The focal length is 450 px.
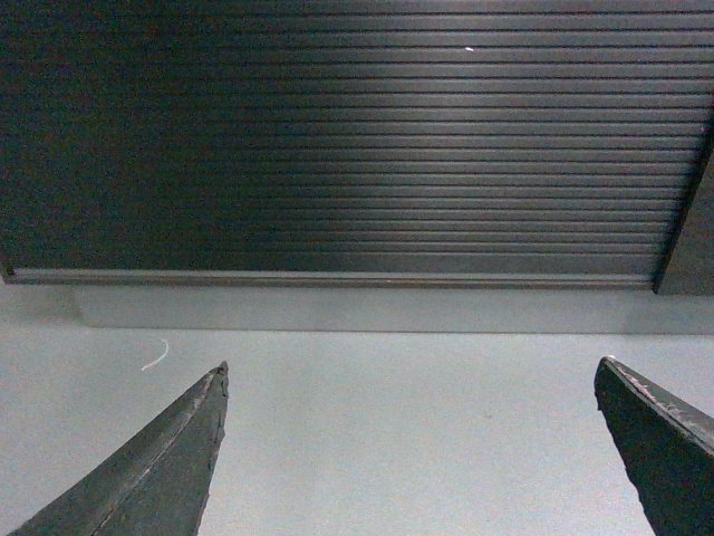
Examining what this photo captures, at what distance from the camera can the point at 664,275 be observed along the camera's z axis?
863 mm

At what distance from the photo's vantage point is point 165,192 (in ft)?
2.75

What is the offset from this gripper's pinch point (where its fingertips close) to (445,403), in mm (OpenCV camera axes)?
(146, 223, 763)

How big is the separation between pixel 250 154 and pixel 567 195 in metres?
0.58

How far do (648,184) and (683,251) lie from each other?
0.15 metres

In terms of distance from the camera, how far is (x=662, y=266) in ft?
2.85

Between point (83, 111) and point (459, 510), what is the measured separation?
0.91 metres

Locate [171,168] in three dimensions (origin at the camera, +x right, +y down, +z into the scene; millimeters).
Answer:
(-355, -199, 814)

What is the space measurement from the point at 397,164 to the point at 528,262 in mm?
327

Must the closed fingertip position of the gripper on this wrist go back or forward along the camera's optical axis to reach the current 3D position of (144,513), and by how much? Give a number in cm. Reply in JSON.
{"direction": "back", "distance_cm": 3.2}

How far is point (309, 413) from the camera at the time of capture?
0.84 meters

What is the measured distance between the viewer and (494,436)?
0.80 metres

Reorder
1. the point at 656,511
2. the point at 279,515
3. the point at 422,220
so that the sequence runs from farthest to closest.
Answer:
the point at 422,220
the point at 279,515
the point at 656,511

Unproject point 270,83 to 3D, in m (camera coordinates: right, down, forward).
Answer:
(-0.157, -0.320, 0.737)

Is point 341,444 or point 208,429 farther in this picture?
point 341,444

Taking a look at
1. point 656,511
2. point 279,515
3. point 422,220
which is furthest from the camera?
point 422,220

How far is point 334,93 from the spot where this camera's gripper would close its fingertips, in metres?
0.72

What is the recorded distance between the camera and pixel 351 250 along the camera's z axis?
0.89 meters

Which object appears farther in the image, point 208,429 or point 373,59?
point 373,59

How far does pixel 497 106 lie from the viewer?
2.451 feet

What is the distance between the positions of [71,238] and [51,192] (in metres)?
0.10

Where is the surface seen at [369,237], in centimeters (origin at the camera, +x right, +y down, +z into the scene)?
(0.8, -7.7, 87.1)

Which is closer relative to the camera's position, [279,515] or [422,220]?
[279,515]

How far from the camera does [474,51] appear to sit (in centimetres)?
70.8

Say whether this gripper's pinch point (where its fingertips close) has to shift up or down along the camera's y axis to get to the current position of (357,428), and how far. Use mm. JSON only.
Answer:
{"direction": "down", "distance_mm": 254}

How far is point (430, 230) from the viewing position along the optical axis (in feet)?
2.82

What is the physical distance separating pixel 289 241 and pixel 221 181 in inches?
6.63
